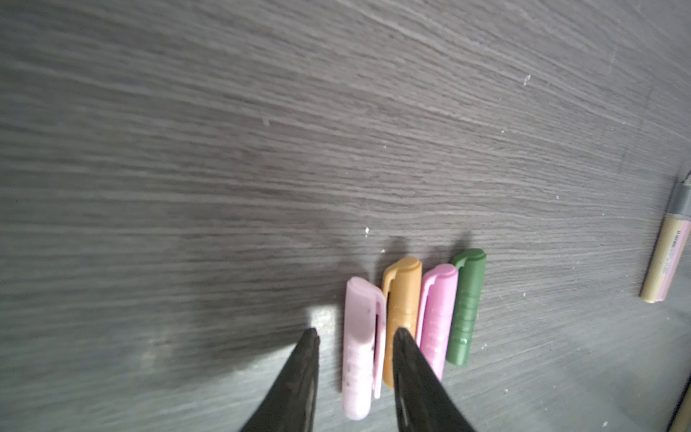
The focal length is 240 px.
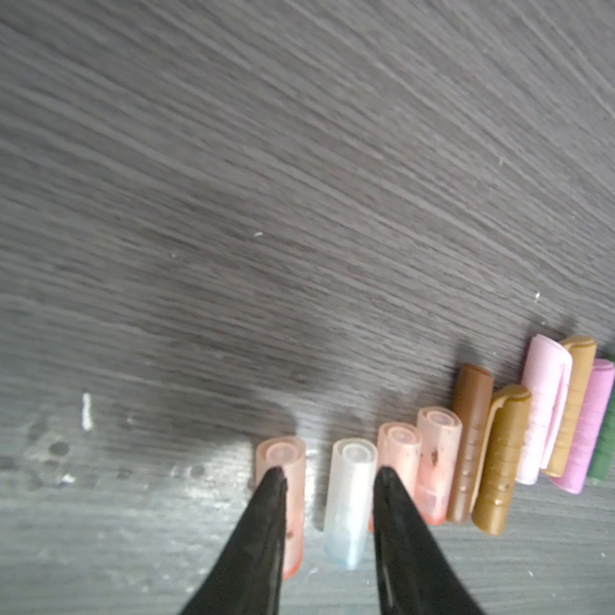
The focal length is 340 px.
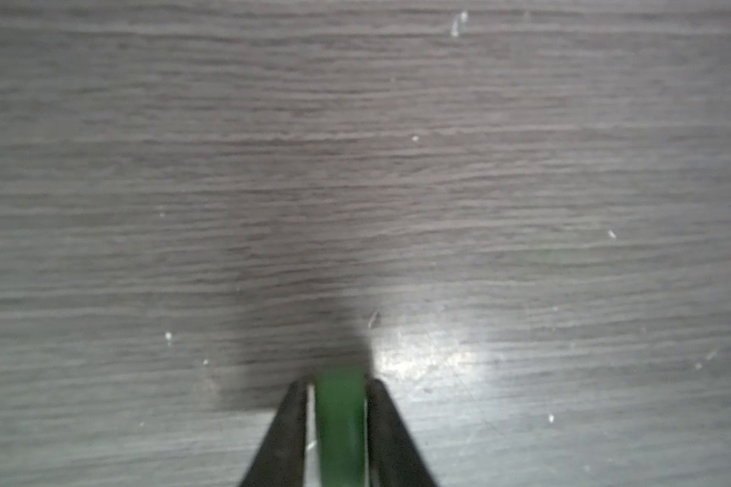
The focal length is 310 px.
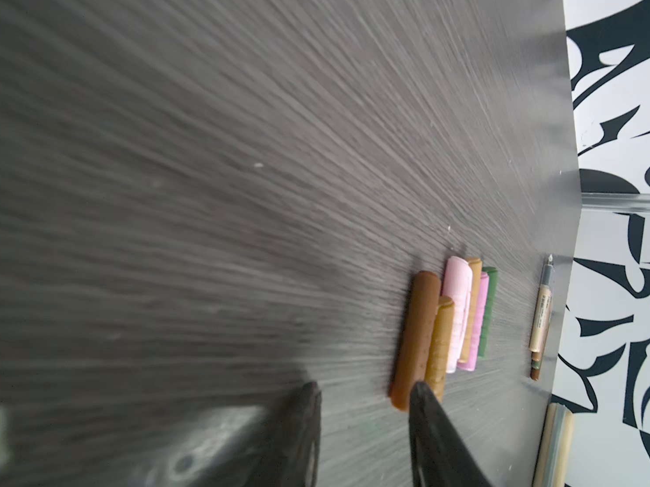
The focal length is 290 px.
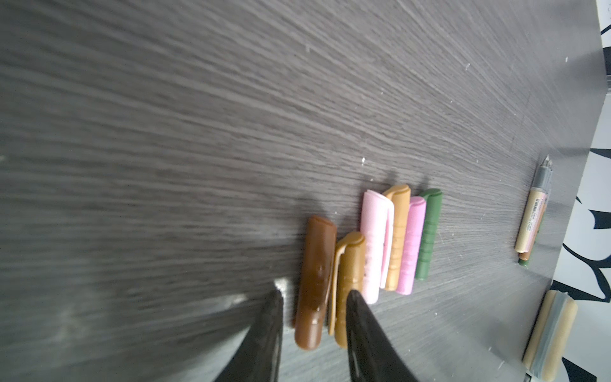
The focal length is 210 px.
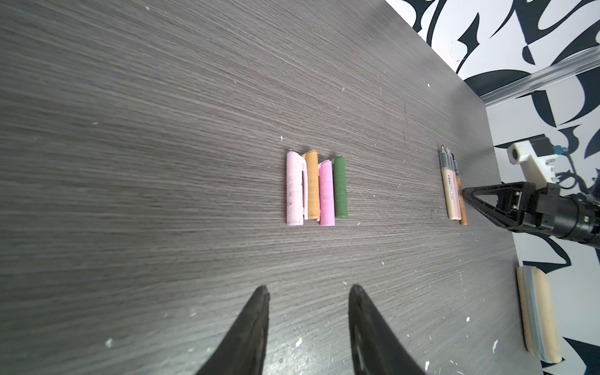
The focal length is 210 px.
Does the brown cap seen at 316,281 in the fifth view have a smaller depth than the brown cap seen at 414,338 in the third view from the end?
Yes.
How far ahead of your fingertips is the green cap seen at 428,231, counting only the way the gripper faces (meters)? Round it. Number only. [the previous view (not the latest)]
0.05
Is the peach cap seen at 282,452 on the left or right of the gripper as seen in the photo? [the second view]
left
